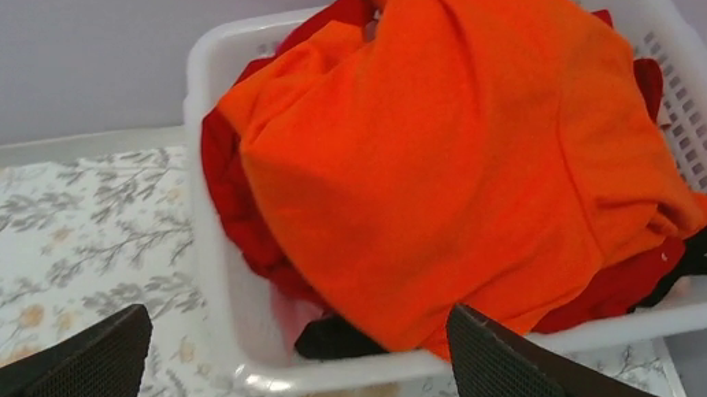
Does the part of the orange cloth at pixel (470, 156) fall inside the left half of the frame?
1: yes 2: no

2

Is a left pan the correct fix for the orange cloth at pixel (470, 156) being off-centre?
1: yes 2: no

2

